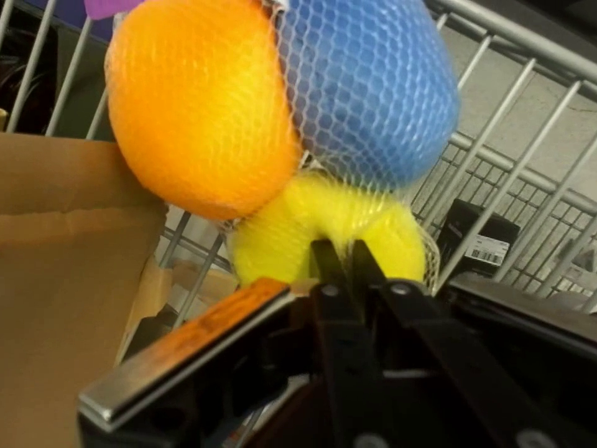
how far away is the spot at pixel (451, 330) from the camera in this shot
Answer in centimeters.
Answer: About 10.4 cm
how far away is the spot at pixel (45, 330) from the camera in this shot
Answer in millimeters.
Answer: About 178 mm
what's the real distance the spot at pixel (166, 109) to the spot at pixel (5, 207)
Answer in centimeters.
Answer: About 6.1 cm
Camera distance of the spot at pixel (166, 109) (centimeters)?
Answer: About 14.9 cm
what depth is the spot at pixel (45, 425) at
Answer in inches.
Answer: About 8.0 in
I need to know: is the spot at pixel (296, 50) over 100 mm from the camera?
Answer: Yes
